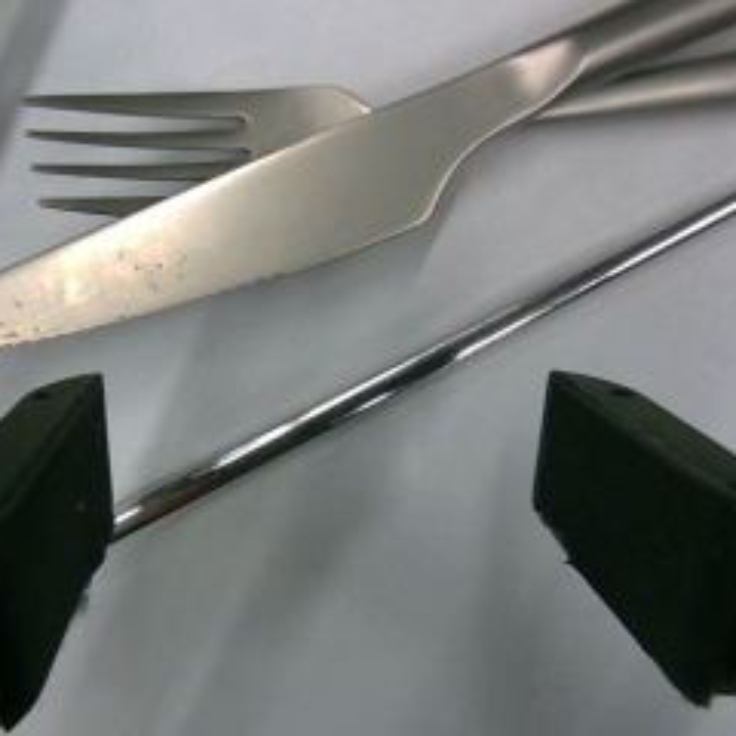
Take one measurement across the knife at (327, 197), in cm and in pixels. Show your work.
Actual size: about 1.9 cm
Edge pixels: (305, 143), (350, 250)
Size in the image = sqrt((350 - 305)^2 + (250 - 143)^2) = 116 px
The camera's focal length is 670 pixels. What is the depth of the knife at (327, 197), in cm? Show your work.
Depth = focal length * actual size / size in the image = 670 * 1.9 / 116 = 11.0 cm
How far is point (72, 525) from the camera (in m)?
0.079
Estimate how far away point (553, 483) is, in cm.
9.3
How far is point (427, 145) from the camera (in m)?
0.111
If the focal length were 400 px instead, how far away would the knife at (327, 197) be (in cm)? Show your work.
Depth = focal length * actual size / size in the image = 400 * 1.9 / 116 = 6.6 cm
